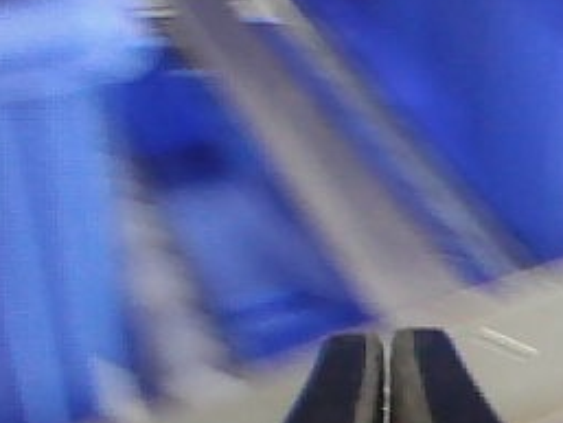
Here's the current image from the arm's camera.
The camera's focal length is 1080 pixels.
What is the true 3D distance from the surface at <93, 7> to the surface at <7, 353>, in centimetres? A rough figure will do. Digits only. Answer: 12
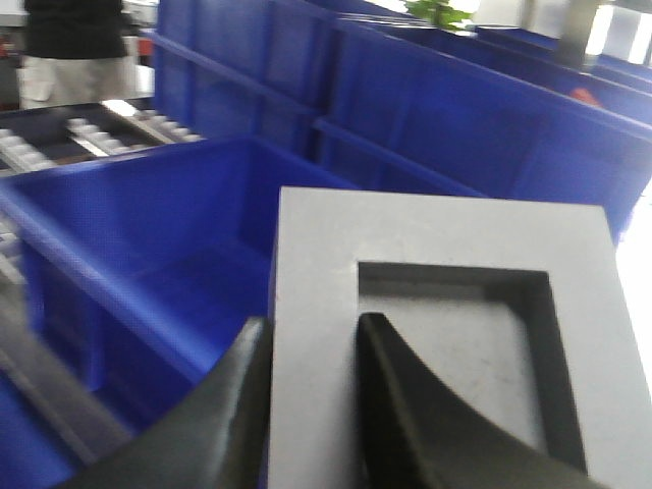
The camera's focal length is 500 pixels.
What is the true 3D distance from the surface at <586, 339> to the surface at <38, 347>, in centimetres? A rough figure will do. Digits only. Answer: 53
